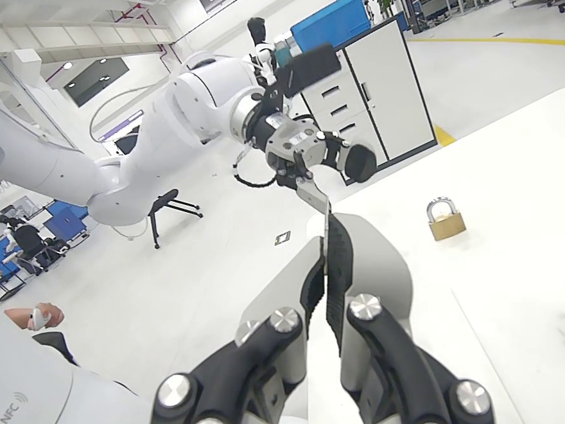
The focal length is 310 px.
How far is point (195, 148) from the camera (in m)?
0.45
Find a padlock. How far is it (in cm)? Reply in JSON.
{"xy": [445, 221], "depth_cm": 41.8}
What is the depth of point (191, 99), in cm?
39.8
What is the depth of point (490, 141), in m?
0.56
